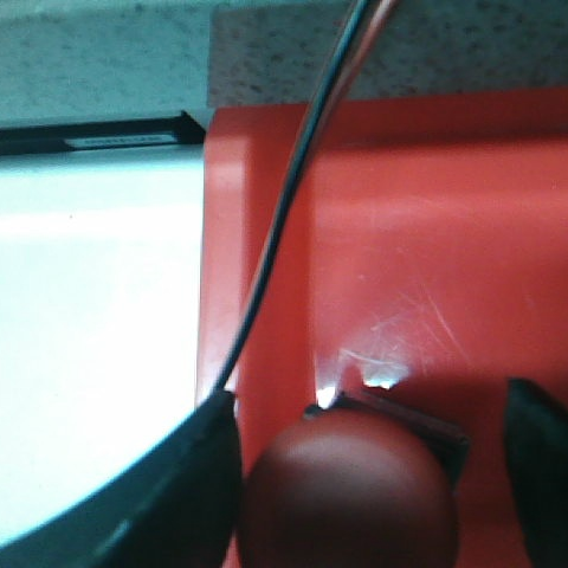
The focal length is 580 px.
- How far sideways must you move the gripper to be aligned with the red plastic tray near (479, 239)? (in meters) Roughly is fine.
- right by 0.03 metres
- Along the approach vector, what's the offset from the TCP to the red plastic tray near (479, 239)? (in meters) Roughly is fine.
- 0.07 metres
